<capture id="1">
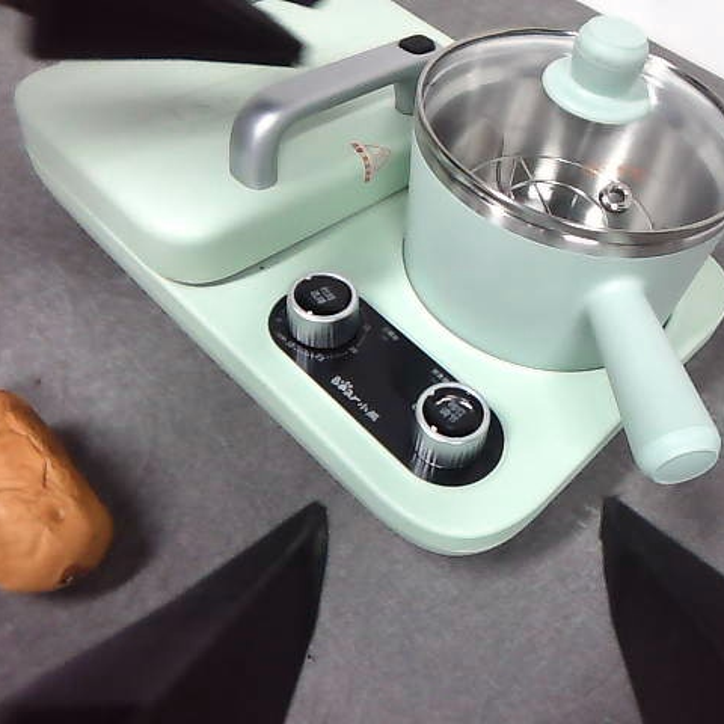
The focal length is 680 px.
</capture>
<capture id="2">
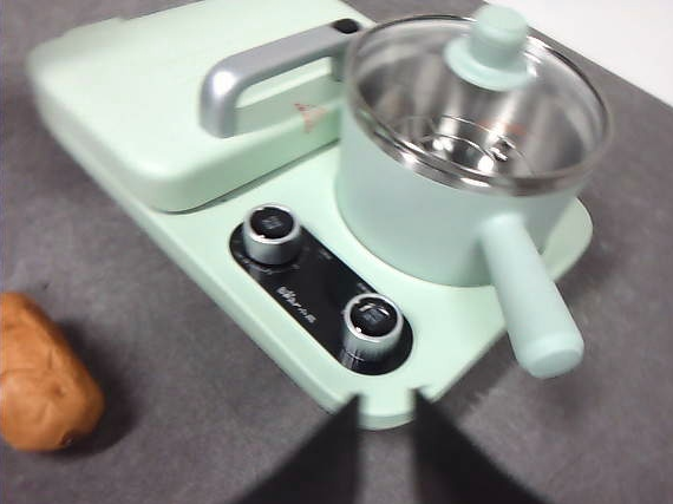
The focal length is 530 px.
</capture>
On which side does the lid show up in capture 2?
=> right
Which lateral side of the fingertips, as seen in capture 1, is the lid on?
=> right
